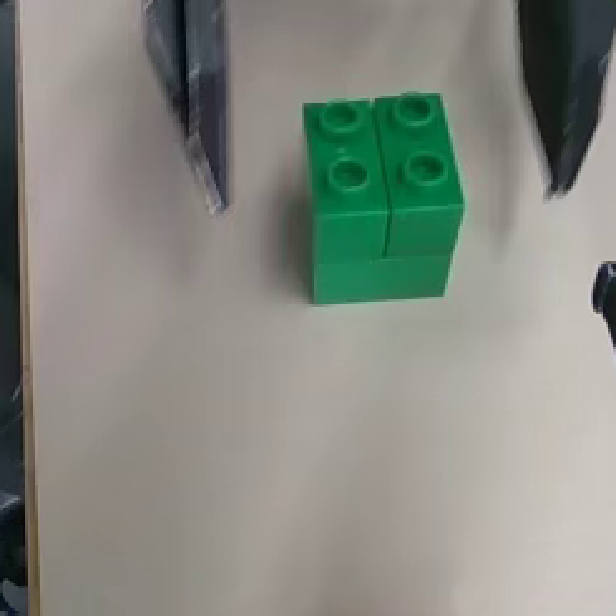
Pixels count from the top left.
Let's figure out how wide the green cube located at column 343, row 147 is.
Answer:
1.5 cm
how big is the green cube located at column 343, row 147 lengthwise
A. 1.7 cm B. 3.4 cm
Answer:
B
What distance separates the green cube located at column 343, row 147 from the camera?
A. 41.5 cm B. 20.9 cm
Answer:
B
